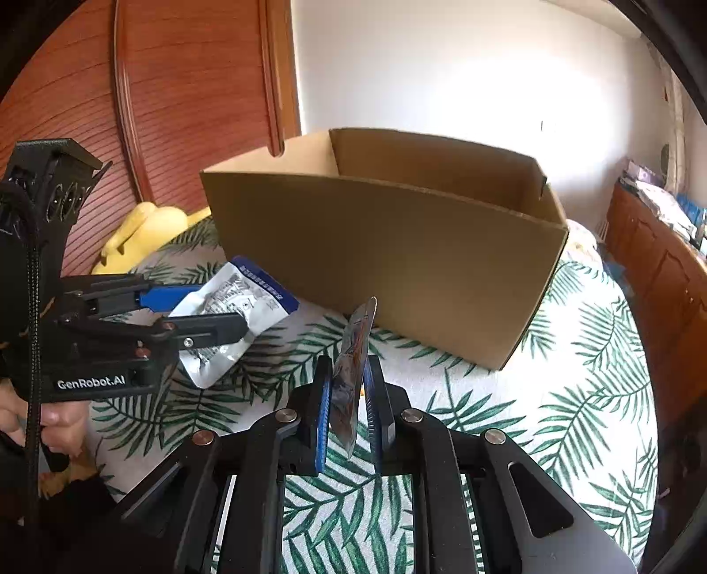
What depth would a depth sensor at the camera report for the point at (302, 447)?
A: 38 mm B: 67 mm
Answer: B: 67 mm
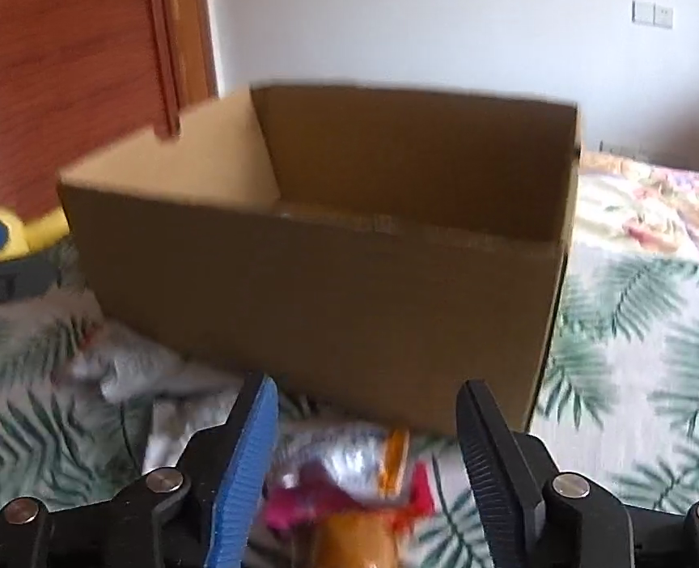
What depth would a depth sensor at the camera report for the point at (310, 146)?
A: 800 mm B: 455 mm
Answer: B: 455 mm
